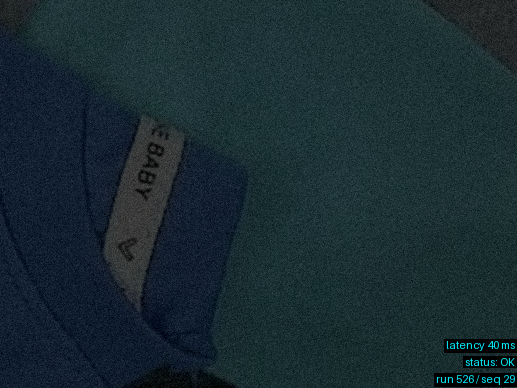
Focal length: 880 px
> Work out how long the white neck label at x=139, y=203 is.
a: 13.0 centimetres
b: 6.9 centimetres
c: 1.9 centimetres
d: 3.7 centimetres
d: 3.7 centimetres
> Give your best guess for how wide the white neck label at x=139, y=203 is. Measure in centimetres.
1.1 centimetres.
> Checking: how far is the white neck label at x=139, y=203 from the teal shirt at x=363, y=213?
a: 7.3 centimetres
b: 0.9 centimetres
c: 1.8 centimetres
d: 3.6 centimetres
a: 7.3 centimetres
